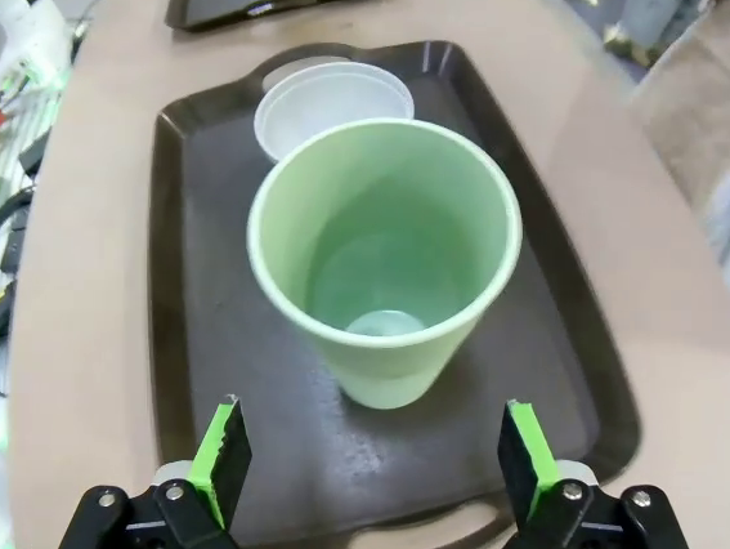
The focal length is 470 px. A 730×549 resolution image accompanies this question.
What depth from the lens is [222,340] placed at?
303 millimetres

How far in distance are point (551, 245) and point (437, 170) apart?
0.167 m

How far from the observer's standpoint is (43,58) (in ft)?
2.186

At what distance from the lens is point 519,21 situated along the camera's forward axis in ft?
1.495

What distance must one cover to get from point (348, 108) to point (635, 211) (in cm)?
25.0

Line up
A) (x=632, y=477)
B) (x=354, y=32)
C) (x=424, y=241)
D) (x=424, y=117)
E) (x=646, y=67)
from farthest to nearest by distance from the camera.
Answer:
(x=646, y=67)
(x=354, y=32)
(x=424, y=117)
(x=632, y=477)
(x=424, y=241)

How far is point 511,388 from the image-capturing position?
27.8 cm

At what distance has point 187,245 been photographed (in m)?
0.340

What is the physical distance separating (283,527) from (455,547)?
103 mm

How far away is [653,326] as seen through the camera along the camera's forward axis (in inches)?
11.54

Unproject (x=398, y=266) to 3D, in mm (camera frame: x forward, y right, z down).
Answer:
(246, 18, -4)

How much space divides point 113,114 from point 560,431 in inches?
19.91

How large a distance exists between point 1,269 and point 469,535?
0.656 metres

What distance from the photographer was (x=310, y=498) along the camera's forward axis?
0.255 meters

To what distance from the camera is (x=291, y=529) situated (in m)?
0.247

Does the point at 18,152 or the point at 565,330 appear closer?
the point at 565,330

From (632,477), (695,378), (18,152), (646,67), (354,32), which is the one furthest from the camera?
(646,67)

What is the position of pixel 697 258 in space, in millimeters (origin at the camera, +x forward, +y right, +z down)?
(314, 272, -14)

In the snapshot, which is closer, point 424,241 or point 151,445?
point 424,241

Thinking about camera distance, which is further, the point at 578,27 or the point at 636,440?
the point at 578,27

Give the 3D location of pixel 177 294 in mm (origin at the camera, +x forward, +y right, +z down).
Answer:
(315, -135, 14)

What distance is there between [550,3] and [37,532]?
259.7 cm

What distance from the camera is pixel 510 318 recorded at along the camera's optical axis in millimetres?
299
